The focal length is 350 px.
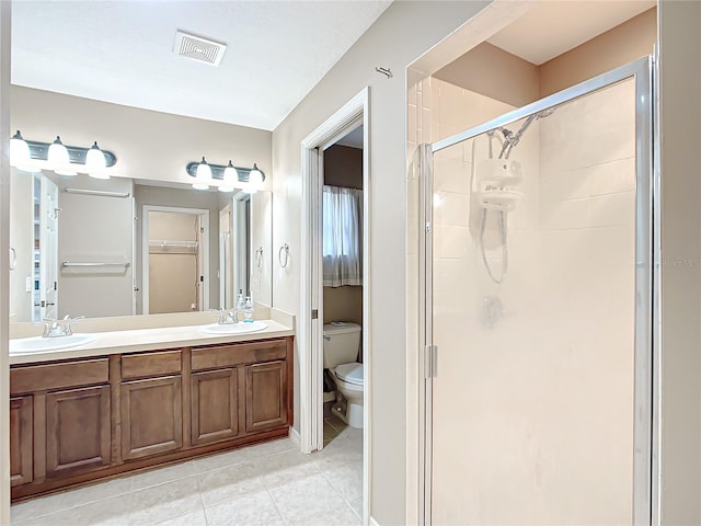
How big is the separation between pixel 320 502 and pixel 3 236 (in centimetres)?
193

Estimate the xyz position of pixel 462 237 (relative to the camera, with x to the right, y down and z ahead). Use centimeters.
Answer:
(48, -11, 152)

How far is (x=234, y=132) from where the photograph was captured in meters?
2.98

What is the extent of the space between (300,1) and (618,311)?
1760 millimetres

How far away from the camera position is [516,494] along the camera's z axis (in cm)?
135

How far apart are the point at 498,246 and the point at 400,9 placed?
3.62 ft

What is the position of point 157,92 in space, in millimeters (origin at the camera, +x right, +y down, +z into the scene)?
(-1305, -1150, 2391)

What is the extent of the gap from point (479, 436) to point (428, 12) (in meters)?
1.71

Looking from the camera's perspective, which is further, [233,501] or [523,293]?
[233,501]

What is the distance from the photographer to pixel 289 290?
106 inches

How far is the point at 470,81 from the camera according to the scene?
1763 mm

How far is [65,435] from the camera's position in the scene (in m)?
2.01

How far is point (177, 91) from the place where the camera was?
2.38m

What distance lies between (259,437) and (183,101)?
247 centimetres

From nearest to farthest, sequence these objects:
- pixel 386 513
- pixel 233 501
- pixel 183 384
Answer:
1. pixel 386 513
2. pixel 233 501
3. pixel 183 384

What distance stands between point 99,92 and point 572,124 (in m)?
2.79

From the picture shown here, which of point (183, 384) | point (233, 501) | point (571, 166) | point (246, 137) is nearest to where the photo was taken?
point (571, 166)

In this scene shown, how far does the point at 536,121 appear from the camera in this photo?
4.19ft

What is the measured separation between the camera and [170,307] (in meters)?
2.79

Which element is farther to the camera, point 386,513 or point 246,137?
point 246,137

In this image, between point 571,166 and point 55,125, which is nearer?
point 571,166

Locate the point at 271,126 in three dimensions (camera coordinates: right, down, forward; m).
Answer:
(-0.67, -1.16, 3.00)

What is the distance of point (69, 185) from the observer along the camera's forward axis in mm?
2479
